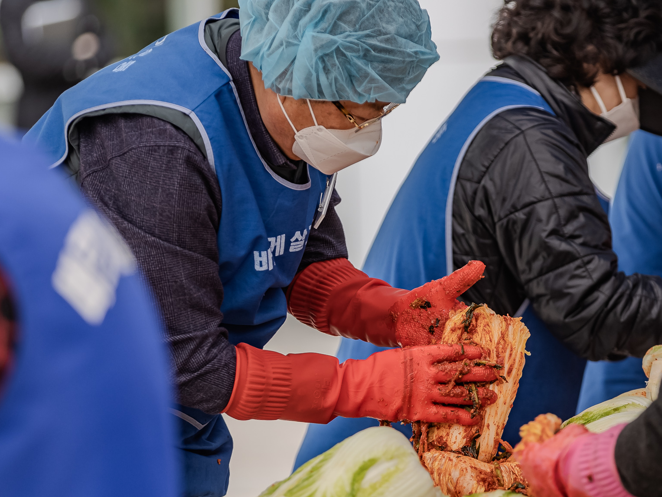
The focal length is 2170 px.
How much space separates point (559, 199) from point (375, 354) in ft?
2.36

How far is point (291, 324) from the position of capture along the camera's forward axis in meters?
17.2

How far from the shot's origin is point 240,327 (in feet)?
17.2

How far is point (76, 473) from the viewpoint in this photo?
2.28 meters

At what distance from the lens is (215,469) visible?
5181 mm

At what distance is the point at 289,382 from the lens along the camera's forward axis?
15.8ft

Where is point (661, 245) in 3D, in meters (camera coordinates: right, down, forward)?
(1.11, -0.01, 7.23)

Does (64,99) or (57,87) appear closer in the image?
(64,99)

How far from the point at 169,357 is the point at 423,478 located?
598 millimetres

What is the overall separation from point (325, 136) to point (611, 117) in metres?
1.31

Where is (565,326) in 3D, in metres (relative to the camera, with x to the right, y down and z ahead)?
(0.59, 0.20, 5.47)

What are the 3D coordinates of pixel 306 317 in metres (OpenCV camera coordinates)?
(-0.07, 0.19, 6.03)

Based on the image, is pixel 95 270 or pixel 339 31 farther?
pixel 339 31

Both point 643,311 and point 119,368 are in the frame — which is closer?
point 119,368

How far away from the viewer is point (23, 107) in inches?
575

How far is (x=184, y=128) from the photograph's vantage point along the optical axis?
4.69 metres

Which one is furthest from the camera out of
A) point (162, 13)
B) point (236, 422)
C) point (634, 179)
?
point (162, 13)

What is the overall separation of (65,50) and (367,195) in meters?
2.35

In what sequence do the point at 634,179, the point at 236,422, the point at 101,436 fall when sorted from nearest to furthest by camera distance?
the point at 101,436, the point at 634,179, the point at 236,422

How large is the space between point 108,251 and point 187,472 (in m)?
2.67

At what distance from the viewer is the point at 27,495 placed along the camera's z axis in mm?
2209

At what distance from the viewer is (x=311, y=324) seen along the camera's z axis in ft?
20.2

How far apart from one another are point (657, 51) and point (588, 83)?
0.73 feet
